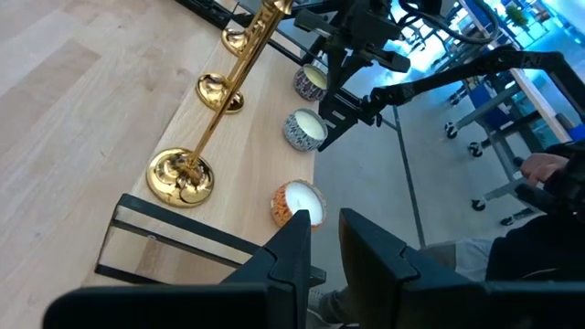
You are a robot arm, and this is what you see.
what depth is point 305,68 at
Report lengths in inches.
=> 19.9 in
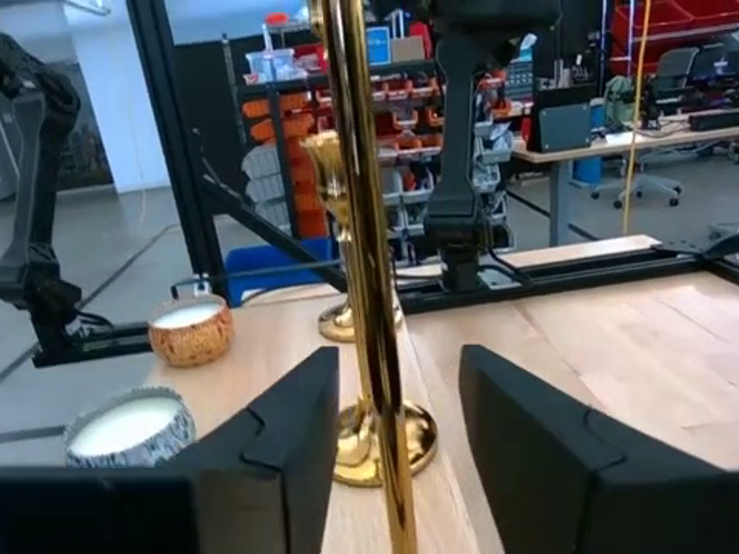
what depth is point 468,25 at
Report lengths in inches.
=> 17.0 in
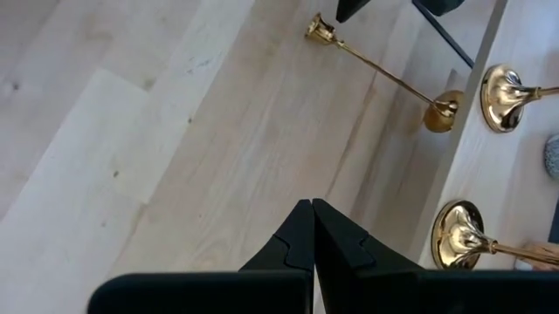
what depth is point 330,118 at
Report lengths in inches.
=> 14.5 in
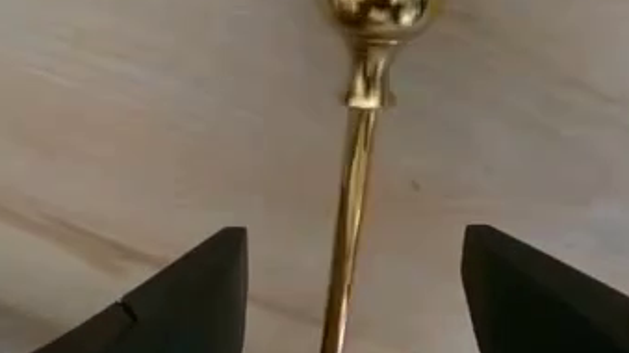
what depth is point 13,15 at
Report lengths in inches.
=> 5.8 in
